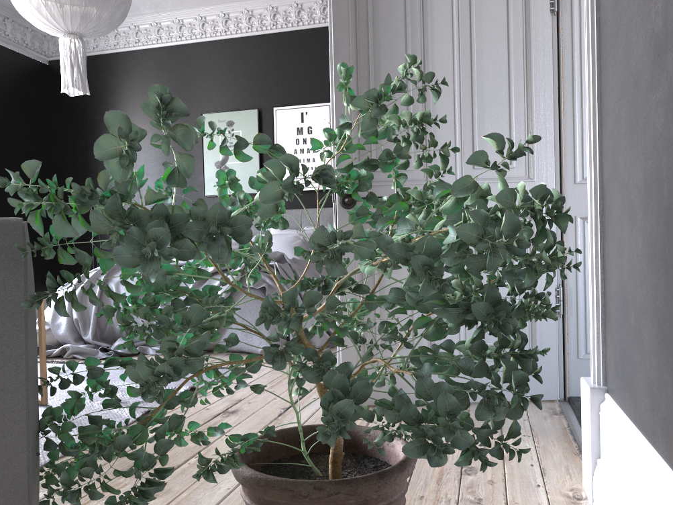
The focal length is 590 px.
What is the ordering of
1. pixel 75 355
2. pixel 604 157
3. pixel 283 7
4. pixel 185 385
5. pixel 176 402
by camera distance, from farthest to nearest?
pixel 283 7 > pixel 75 355 > pixel 185 385 > pixel 604 157 > pixel 176 402

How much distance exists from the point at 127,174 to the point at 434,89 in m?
0.62

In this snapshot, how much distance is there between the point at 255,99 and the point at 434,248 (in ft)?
23.6

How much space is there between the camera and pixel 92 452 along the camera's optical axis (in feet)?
3.27

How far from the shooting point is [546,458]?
2075 mm

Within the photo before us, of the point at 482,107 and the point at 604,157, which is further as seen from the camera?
the point at 482,107

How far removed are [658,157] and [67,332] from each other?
15.1ft

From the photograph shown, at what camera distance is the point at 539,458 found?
2.08m

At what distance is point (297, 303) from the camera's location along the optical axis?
0.81 metres

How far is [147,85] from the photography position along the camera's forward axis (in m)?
7.95

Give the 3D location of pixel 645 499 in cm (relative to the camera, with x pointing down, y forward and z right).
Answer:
(50, 120, 63)

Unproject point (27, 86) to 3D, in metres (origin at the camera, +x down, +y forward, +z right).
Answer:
(-2.19, 7.94, -4.09)

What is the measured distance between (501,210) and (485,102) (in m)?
2.32

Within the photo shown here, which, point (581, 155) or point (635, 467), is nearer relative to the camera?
point (635, 467)

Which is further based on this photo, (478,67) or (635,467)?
(478,67)

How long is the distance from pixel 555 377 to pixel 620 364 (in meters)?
1.43

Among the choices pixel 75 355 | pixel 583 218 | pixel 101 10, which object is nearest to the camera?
pixel 583 218

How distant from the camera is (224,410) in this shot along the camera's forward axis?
9.35 feet

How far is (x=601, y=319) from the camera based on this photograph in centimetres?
171

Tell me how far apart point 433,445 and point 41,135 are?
871 centimetres

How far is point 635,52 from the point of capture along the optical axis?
1305 millimetres

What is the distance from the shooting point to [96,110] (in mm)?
8149

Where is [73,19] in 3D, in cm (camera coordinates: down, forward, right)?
(-149, 384, -168)
